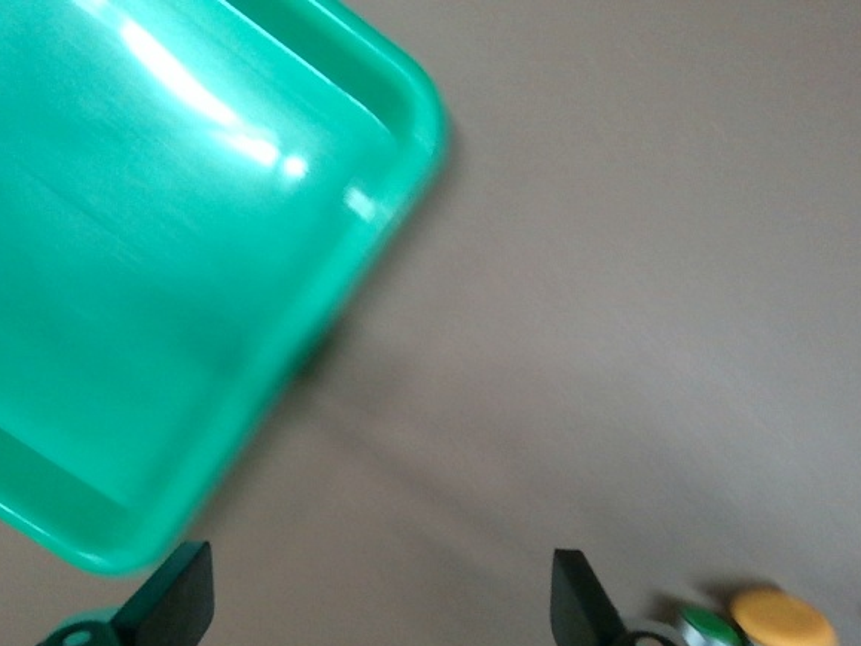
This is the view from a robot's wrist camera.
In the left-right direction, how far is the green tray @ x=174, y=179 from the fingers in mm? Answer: 93 millimeters to the left
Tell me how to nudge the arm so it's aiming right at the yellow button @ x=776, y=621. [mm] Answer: 174 millimeters to the right, then 64 millimeters down
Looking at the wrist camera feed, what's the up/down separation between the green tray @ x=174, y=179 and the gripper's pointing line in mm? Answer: 133 millimeters up
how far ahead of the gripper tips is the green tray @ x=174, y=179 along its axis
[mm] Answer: ~89 millimeters
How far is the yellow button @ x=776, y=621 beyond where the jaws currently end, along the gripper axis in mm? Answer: ~92 millimeters
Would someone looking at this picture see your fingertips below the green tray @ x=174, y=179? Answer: yes
